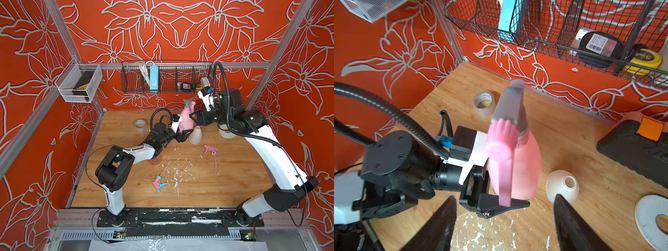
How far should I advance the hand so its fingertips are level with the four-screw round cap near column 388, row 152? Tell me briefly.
That'd be 7.8 centimetres.
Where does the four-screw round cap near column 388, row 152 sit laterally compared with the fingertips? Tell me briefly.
It's 14.9 centimetres to the left.
